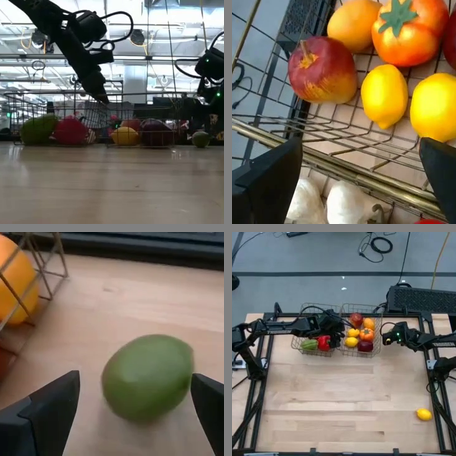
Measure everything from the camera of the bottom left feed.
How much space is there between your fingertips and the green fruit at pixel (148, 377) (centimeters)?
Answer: 0.6 centimeters.
